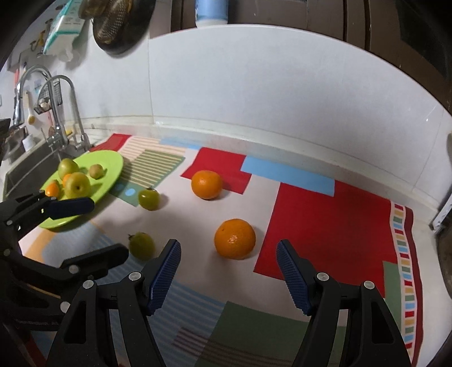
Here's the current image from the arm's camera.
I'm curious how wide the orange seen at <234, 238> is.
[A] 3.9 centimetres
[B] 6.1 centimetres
A

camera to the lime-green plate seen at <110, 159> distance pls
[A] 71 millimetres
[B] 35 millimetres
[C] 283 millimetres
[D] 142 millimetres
C

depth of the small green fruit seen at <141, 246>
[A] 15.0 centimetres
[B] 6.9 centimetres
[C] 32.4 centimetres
A

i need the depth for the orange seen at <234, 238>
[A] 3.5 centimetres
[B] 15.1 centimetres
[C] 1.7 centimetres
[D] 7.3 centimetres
B

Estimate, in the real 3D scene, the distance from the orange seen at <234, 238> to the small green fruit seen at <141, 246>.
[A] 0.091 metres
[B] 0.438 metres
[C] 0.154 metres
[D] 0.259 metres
A

